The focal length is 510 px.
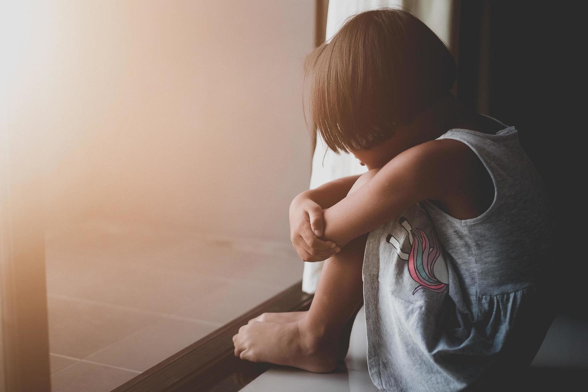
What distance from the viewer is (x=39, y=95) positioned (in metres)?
0.76

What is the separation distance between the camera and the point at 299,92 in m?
1.95

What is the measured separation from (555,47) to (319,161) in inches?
33.7

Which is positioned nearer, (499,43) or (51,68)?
(499,43)

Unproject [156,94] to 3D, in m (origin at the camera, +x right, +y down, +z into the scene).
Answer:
(-0.62, -0.45, 2.29)

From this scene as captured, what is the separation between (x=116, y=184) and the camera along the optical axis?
2.40 metres

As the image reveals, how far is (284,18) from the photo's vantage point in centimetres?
193

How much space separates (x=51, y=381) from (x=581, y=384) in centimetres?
95

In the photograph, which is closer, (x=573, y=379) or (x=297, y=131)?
(x=573, y=379)

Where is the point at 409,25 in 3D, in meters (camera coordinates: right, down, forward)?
(0.18, -0.27, 0.80)

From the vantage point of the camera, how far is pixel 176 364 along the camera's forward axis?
946mm

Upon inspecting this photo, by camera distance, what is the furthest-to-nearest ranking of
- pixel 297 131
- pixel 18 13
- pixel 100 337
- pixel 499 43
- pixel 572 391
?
pixel 297 131 → pixel 499 43 → pixel 100 337 → pixel 572 391 → pixel 18 13

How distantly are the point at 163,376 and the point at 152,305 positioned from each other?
1.61 feet

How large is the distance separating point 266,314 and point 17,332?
0.47m

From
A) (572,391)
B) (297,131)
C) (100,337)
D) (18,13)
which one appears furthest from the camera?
(297,131)

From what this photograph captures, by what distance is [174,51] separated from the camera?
7.13ft

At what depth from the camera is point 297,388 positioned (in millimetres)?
868

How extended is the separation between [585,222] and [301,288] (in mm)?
861

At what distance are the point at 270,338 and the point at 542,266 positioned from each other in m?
0.47

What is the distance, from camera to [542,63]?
5.13ft

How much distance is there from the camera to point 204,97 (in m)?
2.13

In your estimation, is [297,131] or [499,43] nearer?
[499,43]

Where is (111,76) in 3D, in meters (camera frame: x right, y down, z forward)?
(-0.83, -0.55, 2.35)
